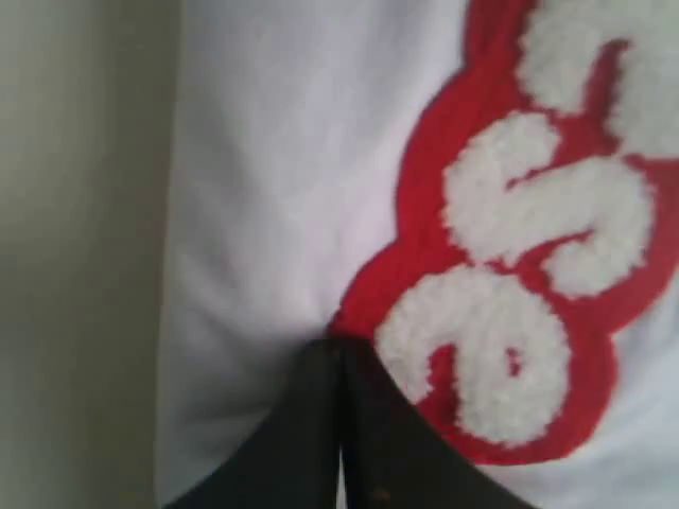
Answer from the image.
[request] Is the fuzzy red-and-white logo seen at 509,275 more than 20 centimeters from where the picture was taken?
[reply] No
